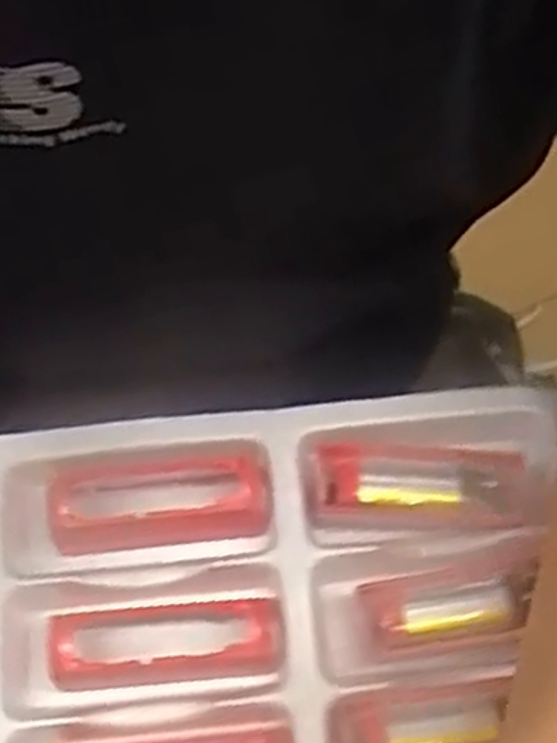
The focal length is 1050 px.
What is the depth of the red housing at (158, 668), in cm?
37.4
